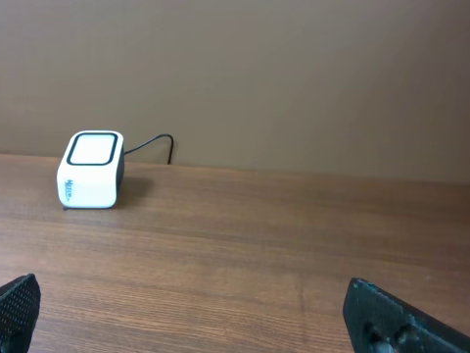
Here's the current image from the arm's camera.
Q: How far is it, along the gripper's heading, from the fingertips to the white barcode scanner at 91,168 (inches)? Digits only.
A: 14.6
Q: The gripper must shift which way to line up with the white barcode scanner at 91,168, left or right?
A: left
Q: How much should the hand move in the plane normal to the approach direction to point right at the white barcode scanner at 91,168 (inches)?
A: left: 6.1, then down: 4.7
